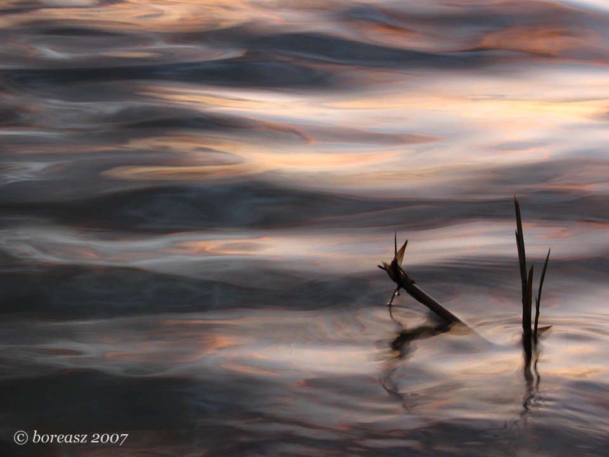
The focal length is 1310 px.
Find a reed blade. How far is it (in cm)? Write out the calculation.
Location: (520, 249)
Edge pixels: (515, 197), (524, 303)
Span in the image = √((524 − 515)² + (303 − 197)²) = 106 px
Actual span ≈ 15.4 cm
Depth = focal length × actual span / span in the image = 1310 × 15.4 / 106 = 190.3 cm
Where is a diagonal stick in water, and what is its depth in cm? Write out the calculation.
Location: (413, 287)
Edge pixels: (391, 261), (464, 324)
Span in the image = √((464 − 391)² + (324 − 261)²) = 96 px
Actual span ≈ 14.5 cm
Depth = focal length × actual span / span in the image = 1310 × 14.5 / 96 = 197.9 cm
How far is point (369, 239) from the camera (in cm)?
241.8
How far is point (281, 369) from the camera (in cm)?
188.2
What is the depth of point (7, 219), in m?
2.434
